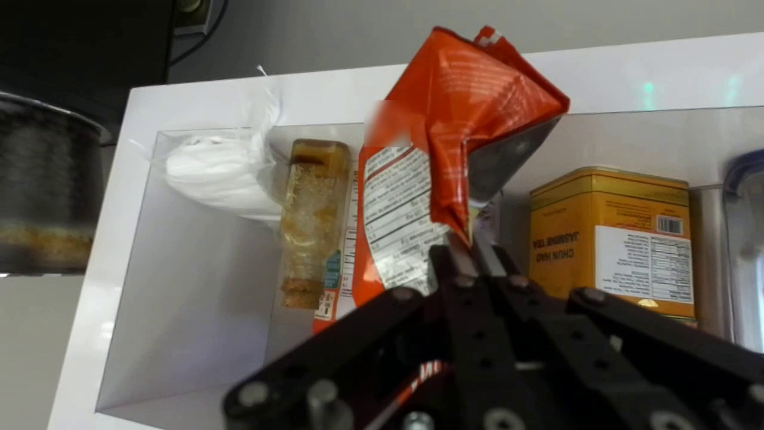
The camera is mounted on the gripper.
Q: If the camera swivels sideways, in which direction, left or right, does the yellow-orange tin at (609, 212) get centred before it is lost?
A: right
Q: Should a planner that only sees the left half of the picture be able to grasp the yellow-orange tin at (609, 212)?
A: no
